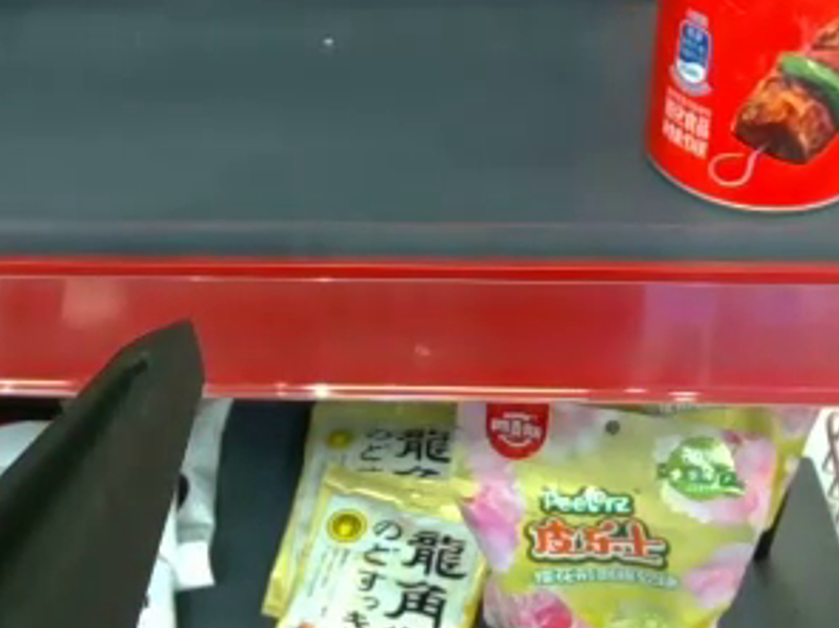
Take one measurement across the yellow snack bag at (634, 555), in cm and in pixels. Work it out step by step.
True size ≈ 14.8 cm
Edges: (477, 537), (745, 568)
Apparent size = √((745 − 477)² + (568 − 537)²) = 270 px
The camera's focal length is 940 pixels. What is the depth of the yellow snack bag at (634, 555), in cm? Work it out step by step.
Depth = focal length × true size ÷ apparent size = 940 × 14.8 ÷ 270 = 51.5 cm
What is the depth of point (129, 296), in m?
0.26
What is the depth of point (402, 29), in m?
0.33
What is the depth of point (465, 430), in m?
0.52
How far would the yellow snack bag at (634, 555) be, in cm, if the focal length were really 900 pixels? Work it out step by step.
Depth = focal length × true size ÷ apparent size = 900 × 14.8 ÷ 270 = 49.3 cm
